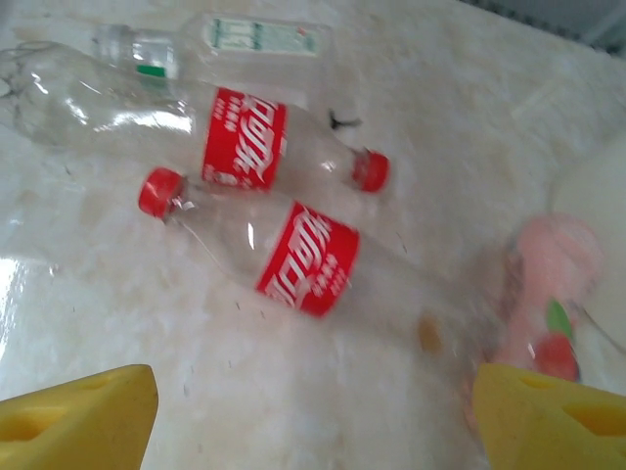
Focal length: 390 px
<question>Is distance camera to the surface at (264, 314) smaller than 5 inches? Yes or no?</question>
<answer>no</answer>
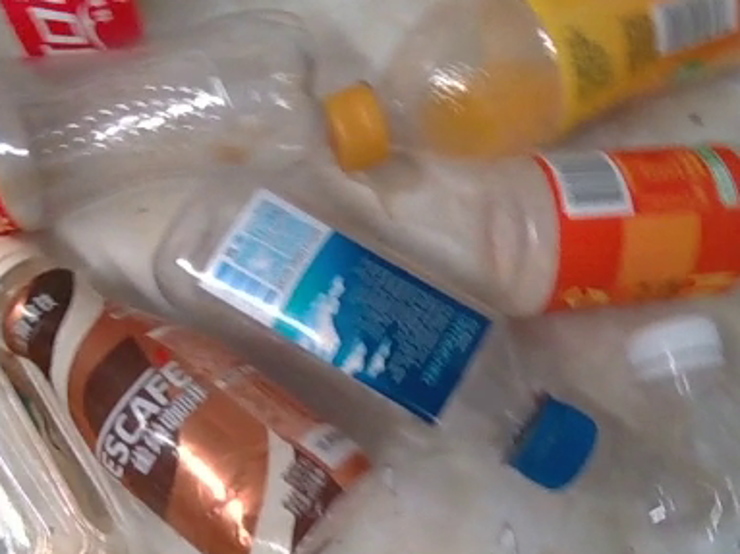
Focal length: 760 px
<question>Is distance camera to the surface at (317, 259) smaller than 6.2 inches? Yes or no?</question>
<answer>no</answer>
